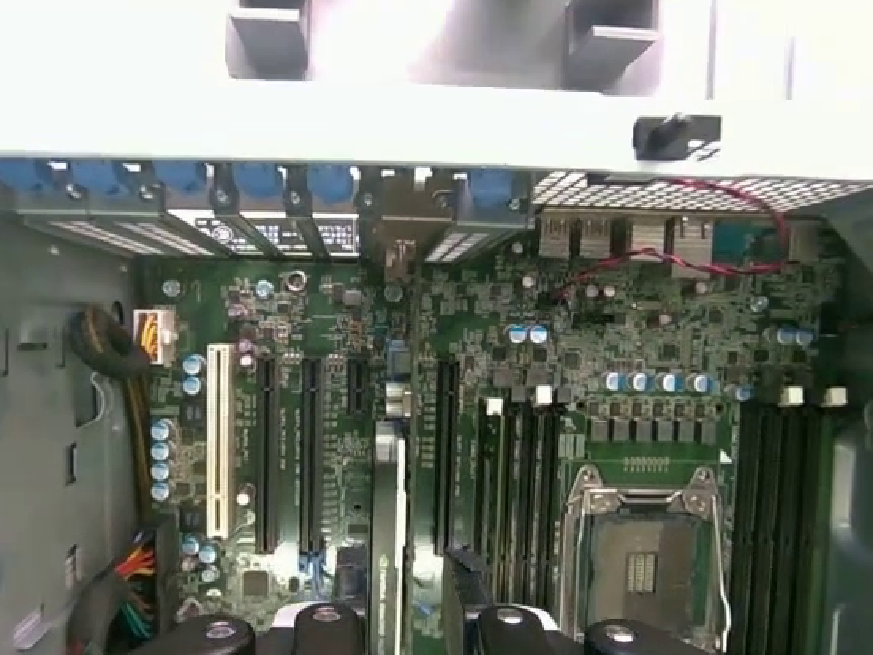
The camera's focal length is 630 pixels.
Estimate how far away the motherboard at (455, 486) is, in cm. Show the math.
Actual span ≈ 28.2 cm
Edges: (157, 508), (761, 464)
Span in the image = √((761 − 157)² + (508 − 464)²) = 606 px
Depth = focal length × actual span ÷ span in the image = 630 × 28.2 ÷ 606 = 29.3 cm
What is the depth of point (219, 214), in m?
0.174
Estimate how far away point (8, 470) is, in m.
0.186
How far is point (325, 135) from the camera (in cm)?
13.1
